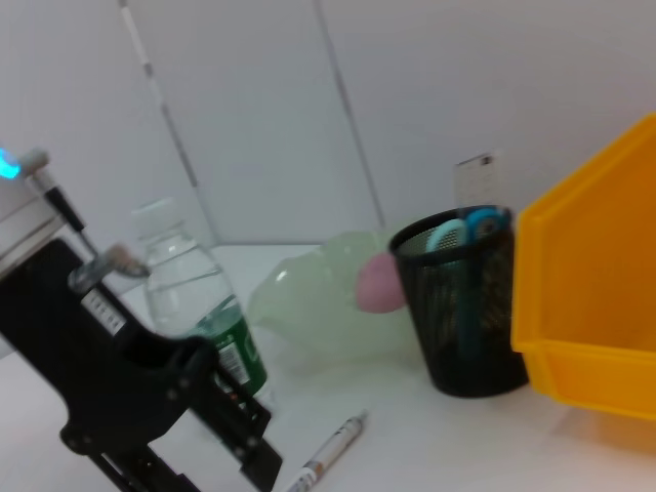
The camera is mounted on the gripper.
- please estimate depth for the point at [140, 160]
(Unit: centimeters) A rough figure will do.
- 97 cm
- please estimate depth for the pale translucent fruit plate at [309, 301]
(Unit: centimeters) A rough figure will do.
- 59 cm
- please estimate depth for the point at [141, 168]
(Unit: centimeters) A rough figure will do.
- 97 cm
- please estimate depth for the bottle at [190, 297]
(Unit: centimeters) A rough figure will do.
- 42 cm
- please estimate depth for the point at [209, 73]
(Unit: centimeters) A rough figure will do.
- 87 cm
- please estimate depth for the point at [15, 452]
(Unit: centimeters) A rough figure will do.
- 55 cm
